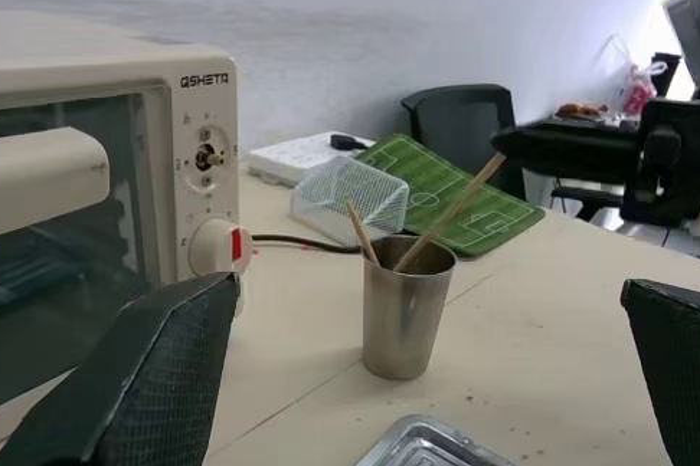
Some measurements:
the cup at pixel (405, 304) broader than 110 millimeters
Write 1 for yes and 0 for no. 0
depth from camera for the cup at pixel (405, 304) Maybe 36.7 centimeters.
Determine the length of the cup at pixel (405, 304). It's 8.1 centimeters long.
